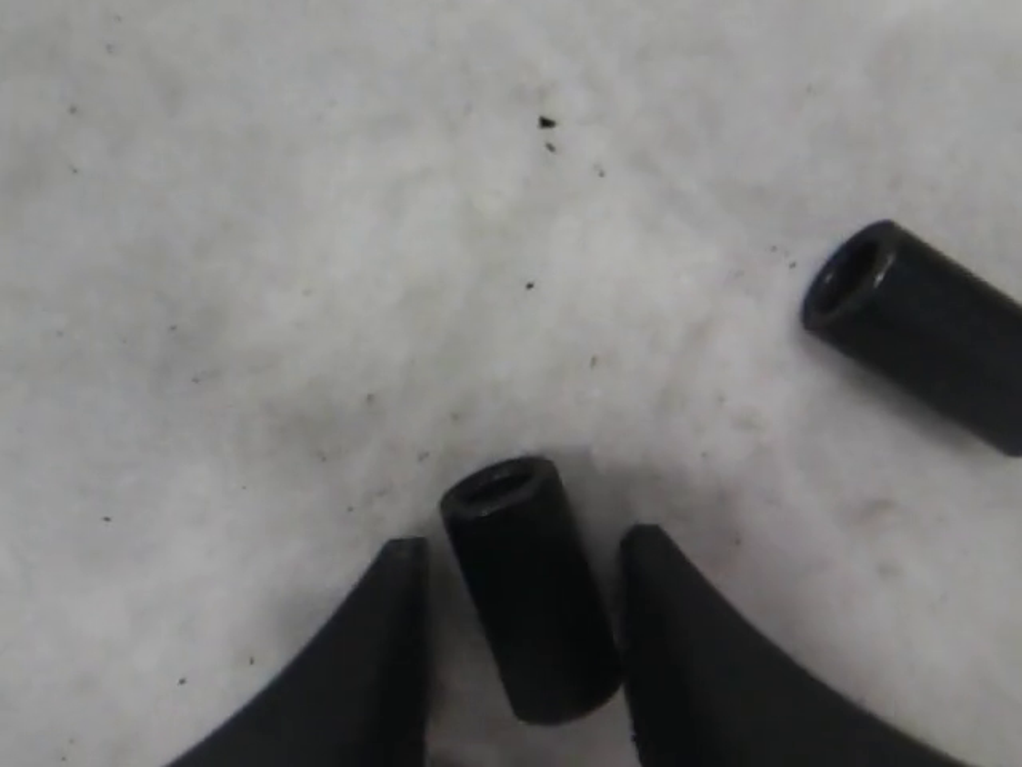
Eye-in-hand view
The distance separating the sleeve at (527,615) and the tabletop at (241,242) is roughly 2.7 inches.
